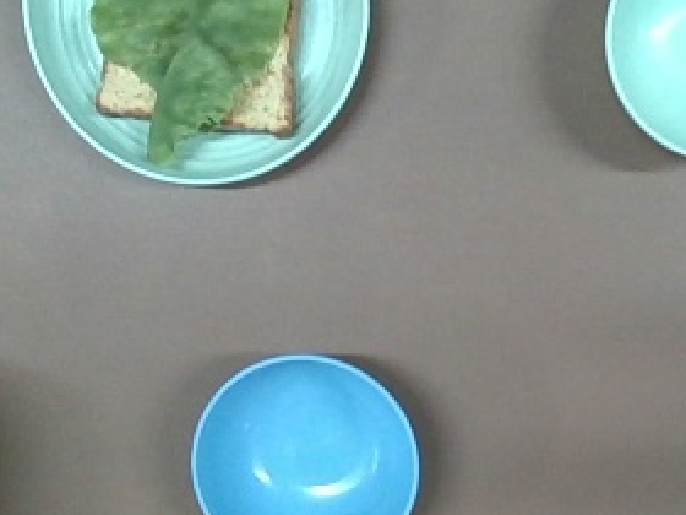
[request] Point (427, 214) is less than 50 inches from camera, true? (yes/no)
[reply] Yes.
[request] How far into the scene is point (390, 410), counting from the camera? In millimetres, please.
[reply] 573 millimetres.
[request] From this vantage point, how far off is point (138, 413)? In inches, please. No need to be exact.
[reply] 24 inches.
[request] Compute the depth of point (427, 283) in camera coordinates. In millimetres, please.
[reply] 593 millimetres.
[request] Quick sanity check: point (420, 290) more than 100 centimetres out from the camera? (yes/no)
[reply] No.
